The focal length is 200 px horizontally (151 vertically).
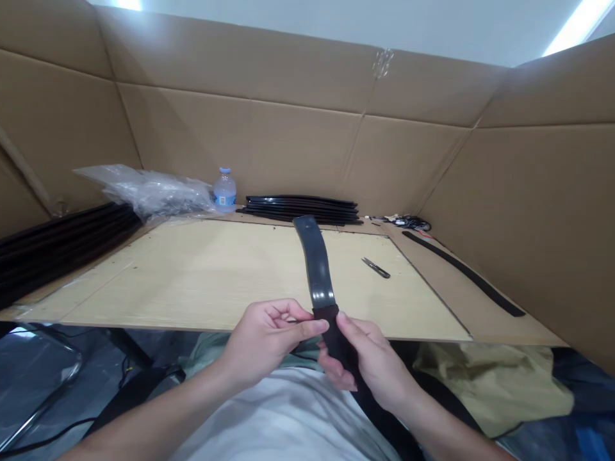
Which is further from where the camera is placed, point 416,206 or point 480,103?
point 416,206

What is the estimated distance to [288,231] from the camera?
627 mm

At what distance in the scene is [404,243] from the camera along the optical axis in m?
0.672

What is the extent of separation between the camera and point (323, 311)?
221 millimetres

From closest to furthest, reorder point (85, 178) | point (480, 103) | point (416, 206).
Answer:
point (85, 178) < point (480, 103) < point (416, 206)

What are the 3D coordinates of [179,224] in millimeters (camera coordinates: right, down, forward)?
(-387, -23, 595)

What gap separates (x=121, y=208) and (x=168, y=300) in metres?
0.426

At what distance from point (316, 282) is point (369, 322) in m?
0.093

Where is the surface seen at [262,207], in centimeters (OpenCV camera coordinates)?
(-16.1, -10.9, 71.3)

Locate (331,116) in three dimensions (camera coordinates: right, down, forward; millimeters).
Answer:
(71, -457, 610)

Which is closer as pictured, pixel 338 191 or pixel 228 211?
pixel 228 211

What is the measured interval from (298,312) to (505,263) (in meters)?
0.624

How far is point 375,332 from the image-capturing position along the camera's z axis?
22.9 cm

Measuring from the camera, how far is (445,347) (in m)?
0.741

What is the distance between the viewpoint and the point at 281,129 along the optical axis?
2.055ft

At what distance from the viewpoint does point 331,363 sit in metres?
0.209

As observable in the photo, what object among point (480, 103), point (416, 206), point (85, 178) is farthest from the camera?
point (416, 206)

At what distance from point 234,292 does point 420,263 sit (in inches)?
19.26

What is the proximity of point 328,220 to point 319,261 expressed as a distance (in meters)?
0.525

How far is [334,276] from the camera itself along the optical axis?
46.8cm

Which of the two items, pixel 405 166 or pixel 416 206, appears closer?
pixel 405 166

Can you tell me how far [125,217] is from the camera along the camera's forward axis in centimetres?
50.6

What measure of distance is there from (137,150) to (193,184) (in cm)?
25.0
